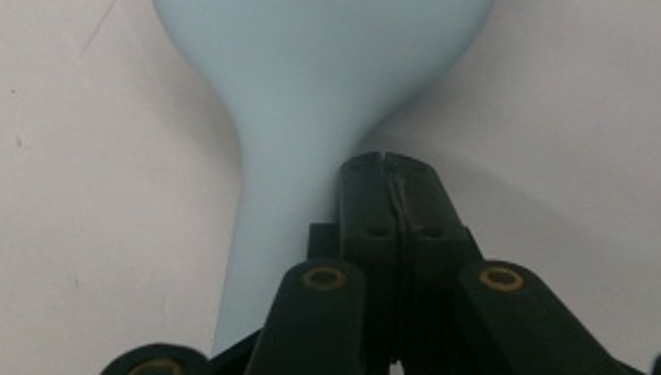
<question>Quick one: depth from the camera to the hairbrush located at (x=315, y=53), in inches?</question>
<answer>3.3</answer>
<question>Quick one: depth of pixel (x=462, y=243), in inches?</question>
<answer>3.0</answer>
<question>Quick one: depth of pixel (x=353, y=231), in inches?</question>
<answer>3.1</answer>
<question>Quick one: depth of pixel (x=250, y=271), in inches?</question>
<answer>3.8</answer>
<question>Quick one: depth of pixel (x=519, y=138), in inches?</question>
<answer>4.9</answer>
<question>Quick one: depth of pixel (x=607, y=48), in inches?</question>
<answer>4.9</answer>
